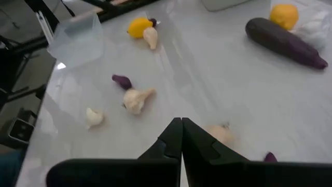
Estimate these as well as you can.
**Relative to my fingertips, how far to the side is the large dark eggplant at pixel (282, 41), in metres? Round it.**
right by 0.20 metres

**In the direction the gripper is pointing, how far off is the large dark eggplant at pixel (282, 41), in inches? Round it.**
8 inches

